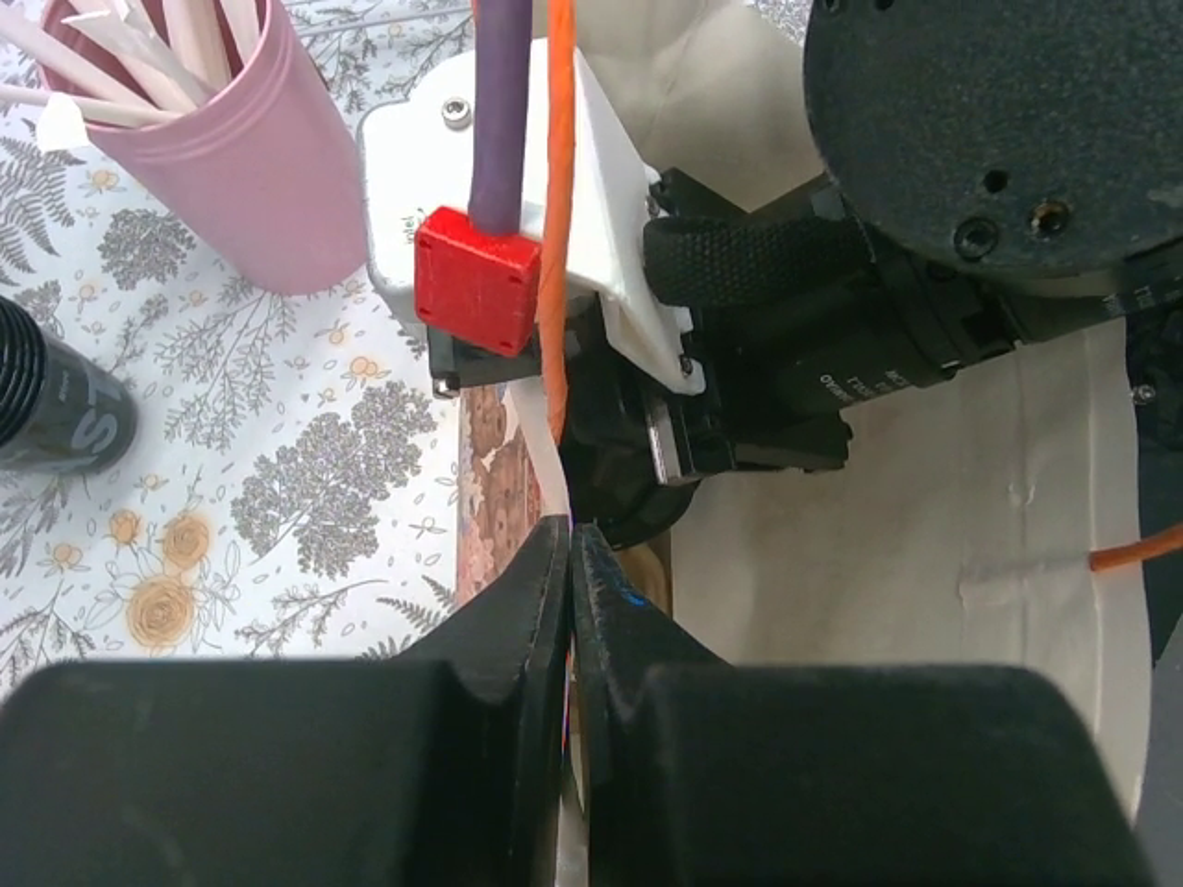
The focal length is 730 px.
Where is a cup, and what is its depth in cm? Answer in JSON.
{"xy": [256, 170], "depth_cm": 34.1}
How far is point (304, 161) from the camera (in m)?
0.359
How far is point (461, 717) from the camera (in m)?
0.037
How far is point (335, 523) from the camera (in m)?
0.413
